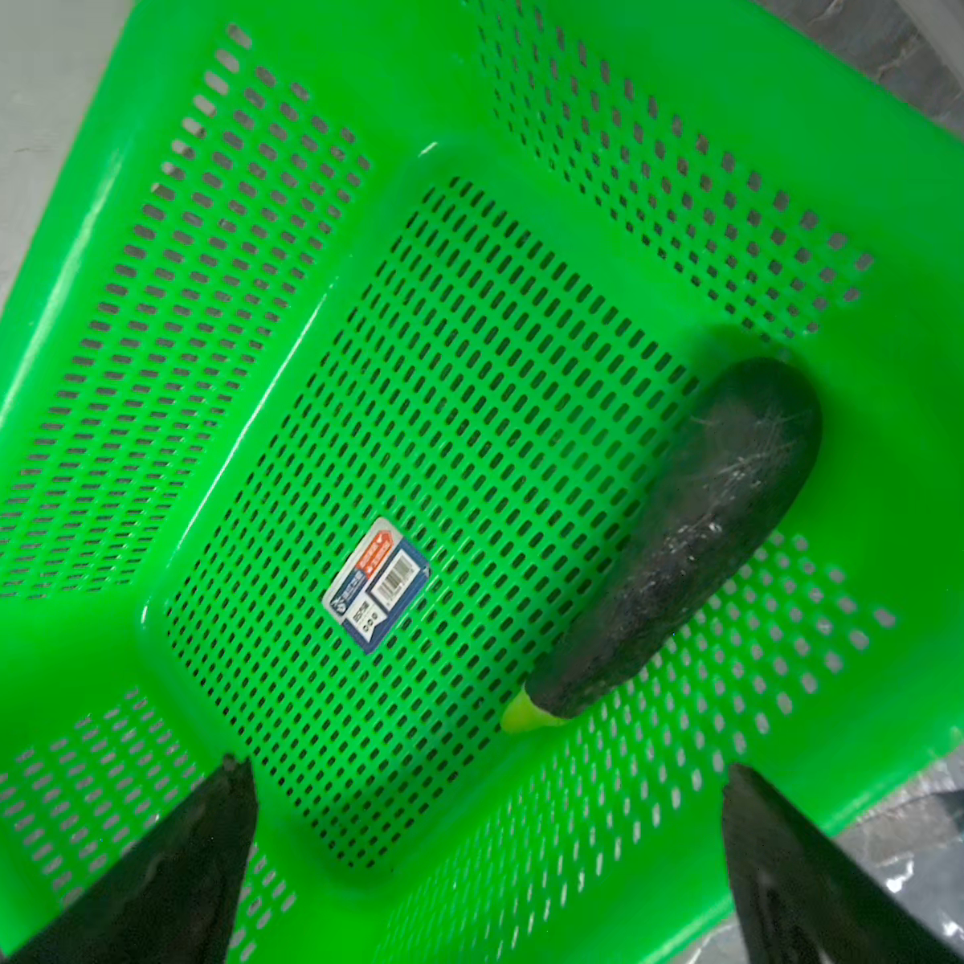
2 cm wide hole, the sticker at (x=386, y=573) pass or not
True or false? false
